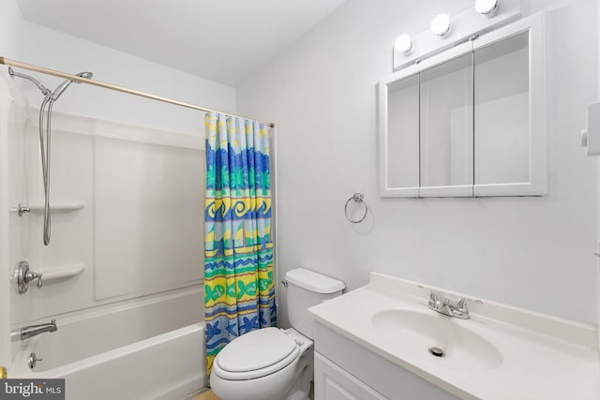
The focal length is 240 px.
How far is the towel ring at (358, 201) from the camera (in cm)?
134.7
